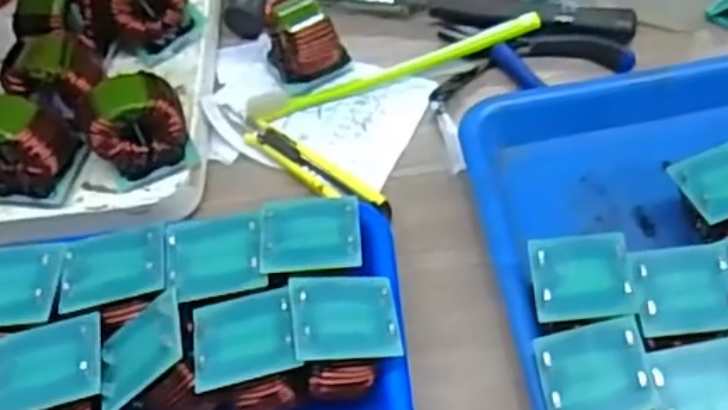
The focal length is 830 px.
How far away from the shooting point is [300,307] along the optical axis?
38.1 centimetres

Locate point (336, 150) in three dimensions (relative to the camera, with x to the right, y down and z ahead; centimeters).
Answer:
(-1.5, -3.3, 51.2)

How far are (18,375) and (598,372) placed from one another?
25.4 centimetres

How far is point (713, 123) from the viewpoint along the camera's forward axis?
18.79 inches

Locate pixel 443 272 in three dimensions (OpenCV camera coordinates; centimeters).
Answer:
(4.4, 3.7, 45.3)

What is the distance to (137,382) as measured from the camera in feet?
1.261

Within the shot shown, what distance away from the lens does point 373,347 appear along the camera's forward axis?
37.5 centimetres

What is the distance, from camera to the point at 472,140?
1.531 feet

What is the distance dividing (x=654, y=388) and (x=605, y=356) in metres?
0.025

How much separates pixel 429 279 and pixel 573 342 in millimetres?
112

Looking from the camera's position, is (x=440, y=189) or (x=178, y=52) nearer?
(x=440, y=189)

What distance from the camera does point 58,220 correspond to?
18.72 inches

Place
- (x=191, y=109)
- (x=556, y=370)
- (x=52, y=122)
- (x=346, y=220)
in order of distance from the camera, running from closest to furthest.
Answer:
(x=556, y=370) → (x=346, y=220) → (x=52, y=122) → (x=191, y=109)

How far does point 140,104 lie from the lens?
450 mm

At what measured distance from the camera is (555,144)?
19.16 inches

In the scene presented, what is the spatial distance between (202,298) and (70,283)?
0.064 meters

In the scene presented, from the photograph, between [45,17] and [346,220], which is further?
[45,17]

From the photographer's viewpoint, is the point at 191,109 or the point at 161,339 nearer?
the point at 161,339

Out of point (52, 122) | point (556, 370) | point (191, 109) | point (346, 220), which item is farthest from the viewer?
point (191, 109)

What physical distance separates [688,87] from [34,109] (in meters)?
0.360

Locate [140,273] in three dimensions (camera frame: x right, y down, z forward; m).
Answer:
(-0.103, 0.033, 0.414)

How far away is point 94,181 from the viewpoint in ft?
1.597

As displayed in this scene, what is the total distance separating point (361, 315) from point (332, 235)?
0.046 m
